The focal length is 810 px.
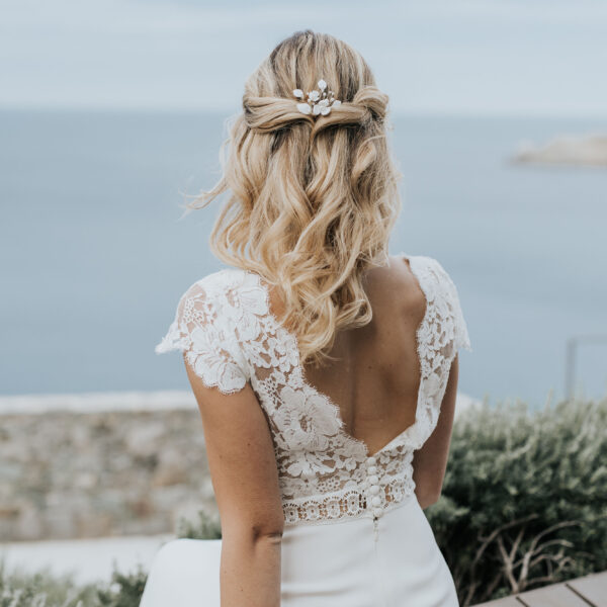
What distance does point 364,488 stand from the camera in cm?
150

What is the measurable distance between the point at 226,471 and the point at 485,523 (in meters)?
1.62

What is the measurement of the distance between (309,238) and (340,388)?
271mm

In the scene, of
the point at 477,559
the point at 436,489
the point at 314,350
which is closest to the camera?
the point at 314,350

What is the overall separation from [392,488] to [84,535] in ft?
24.5

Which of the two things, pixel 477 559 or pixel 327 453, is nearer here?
pixel 327 453

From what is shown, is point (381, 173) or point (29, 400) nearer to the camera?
point (381, 173)

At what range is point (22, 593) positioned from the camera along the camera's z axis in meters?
2.50

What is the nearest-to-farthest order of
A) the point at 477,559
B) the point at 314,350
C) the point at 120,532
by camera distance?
the point at 314,350 < the point at 477,559 < the point at 120,532

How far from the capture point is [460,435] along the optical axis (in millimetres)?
2902

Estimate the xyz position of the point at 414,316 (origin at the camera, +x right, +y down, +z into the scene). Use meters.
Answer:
(0.21, 0.02, 1.49)

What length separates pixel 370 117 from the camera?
140 centimetres

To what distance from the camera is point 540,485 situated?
8.90 ft

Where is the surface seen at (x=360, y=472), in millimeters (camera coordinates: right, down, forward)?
(106, 314, 1494)

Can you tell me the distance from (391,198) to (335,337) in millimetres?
275

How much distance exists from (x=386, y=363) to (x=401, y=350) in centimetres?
4

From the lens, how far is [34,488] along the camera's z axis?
30.7ft

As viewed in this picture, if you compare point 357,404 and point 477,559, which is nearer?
point 357,404

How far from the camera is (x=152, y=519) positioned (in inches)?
349

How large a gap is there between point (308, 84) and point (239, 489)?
2.25ft

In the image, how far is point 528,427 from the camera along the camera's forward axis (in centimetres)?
292

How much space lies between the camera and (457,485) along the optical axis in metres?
2.71

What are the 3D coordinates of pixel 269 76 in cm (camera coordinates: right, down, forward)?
(-6, -38, 136)
